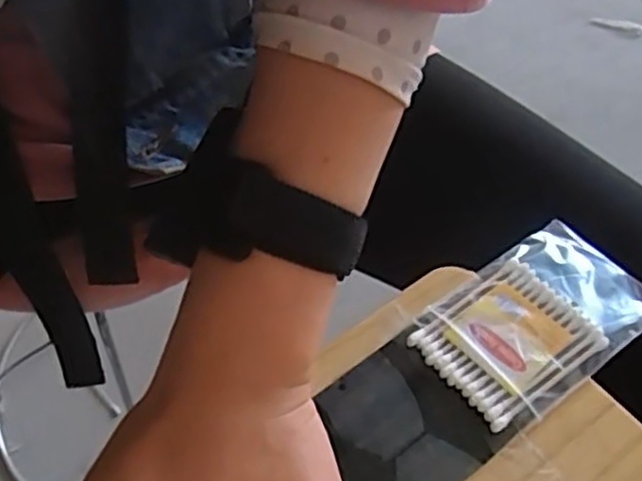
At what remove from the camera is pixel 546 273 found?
33.1cm

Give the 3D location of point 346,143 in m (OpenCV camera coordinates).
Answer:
(0.009, -0.034, 0.248)

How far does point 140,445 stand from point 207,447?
2.4 cm

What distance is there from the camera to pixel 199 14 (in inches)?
13.96

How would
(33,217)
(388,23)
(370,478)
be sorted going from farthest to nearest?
(33,217) > (370,478) > (388,23)

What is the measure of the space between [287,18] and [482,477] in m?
0.187

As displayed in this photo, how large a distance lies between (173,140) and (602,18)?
4.025 feet

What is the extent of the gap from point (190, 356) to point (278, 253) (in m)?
0.049

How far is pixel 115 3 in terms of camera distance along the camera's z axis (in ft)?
1.052

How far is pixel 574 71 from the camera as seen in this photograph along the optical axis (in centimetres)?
132.4

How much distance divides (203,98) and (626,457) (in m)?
0.261

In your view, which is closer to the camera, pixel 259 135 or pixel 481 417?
pixel 259 135

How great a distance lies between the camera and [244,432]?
0.243m

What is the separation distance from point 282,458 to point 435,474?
0.067m

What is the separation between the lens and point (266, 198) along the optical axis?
243 millimetres

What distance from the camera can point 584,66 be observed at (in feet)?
4.300

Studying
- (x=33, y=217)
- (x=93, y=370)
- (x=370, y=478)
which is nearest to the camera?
(x=370, y=478)

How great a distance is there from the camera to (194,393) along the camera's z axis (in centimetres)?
24.6

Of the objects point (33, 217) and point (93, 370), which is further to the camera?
point (93, 370)

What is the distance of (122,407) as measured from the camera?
81.7 centimetres

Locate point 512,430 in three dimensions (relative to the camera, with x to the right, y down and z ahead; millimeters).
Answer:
(77, 77, 285)

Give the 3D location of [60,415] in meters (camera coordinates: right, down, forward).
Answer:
(-0.300, 0.202, 0.812)
